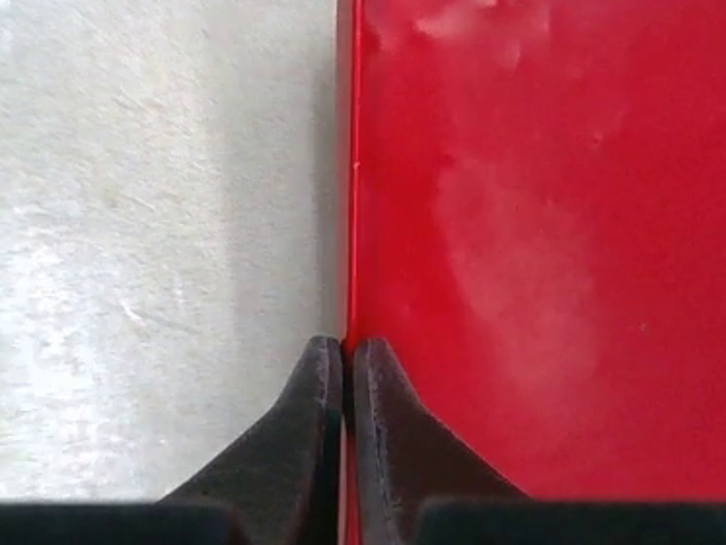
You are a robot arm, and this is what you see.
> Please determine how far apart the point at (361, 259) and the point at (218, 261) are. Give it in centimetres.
3.4
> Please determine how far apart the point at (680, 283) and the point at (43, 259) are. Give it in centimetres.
13.6
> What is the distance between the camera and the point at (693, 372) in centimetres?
18.2
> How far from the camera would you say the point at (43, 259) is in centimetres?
18.2
